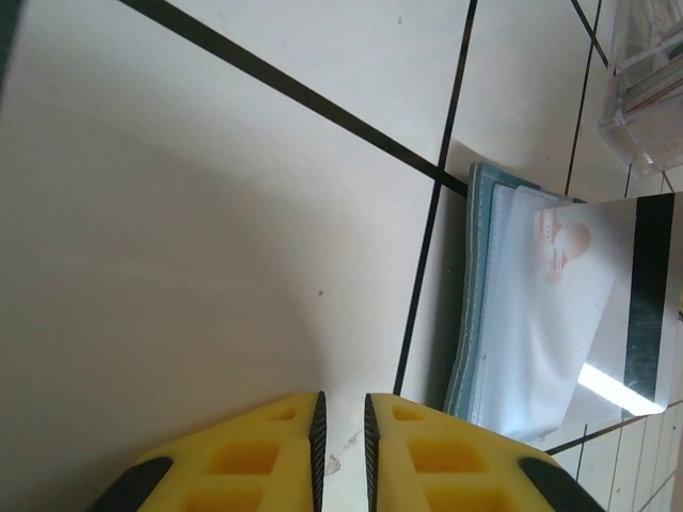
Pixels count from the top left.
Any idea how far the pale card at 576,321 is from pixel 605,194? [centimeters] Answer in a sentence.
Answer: Going straight from the pale card at 576,321 to pixel 605,194 covers 12.4 cm.
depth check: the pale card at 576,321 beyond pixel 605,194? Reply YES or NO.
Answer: NO.
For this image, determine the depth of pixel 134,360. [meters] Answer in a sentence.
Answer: In camera coordinates, pixel 134,360 has a depth of 0.069 m.
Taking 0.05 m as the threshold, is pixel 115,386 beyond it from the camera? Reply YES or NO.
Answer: YES.
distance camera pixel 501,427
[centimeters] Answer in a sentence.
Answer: Pixel 501,427 appears at a camera distance of 13.6 cm.
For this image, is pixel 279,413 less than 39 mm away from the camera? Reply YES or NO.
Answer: NO.
